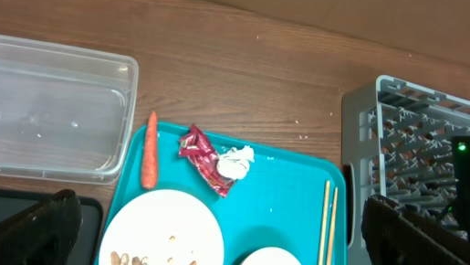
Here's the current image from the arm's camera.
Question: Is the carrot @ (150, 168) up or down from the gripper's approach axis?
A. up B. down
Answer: B

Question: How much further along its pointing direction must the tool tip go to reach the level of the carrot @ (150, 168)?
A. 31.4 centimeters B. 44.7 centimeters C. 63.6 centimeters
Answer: A

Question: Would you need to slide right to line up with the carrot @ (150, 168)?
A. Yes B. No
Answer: B

